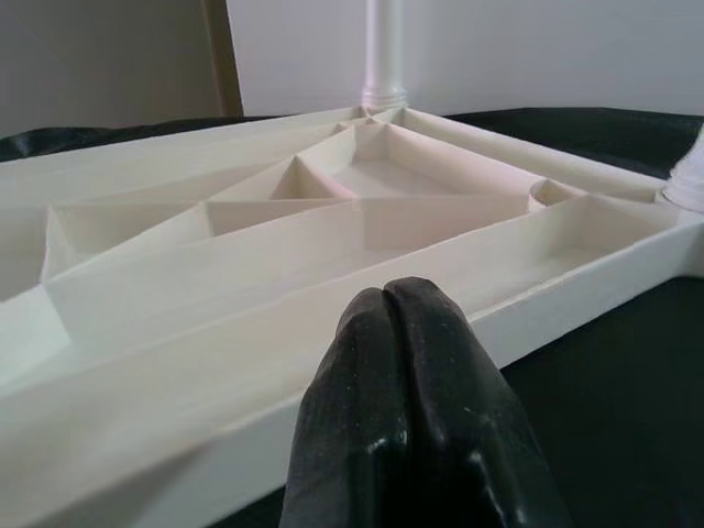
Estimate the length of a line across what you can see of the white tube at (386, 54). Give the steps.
Real size ~ 3.4 cm
Edges: (366, 54), (402, 54)
Size in pixels = 402 - 366 = 36 px
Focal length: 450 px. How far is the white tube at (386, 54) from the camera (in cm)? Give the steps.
Depth = focal length * real size / size in pixels = 450 * 3.4 / 36 = 42.5 cm
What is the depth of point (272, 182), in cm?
29.6
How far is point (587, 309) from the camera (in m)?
0.186
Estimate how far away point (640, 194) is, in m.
0.229
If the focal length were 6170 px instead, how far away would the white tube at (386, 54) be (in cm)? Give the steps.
Depth = focal length * real size / size in pixels = 6170 * 3.4 / 36 = 582.7 cm
